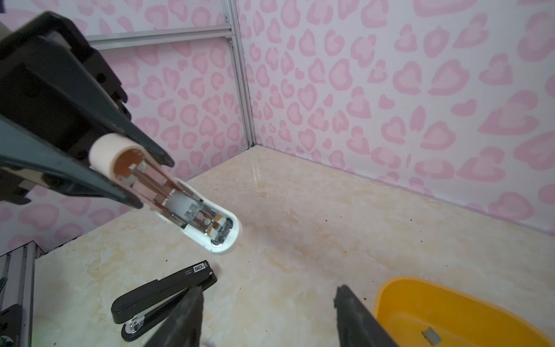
1. In terms of depth, which comes first from the camera: the spot at column 497, row 86 or the spot at column 412, row 283?
spot at column 412, row 283
2. Which of the spot at column 262, row 101 or the spot at column 230, row 315 is the shorter distance from the camera?
spot at column 230, row 315
3. how far between the spot at column 515, row 98 and the spot at column 230, row 315
Measure in centimetres. Number only.
58.7
4. Which is closer: the spot at column 495, row 327, the spot at column 237, row 262?
spot at column 495, row 327
5. Determine the distance from the spot at column 237, row 262 to the spot at column 497, row 86. Measure in centimetres. Number only.
55.7
6. Estimate the camera's range to the spot at column 515, row 98. Measure in centimetres. Number only.
38.9
7. Roughly how far is the spot at column 495, row 327 from the spot at column 412, row 283 in the actual scene, in centimetres? Number only.
8.6
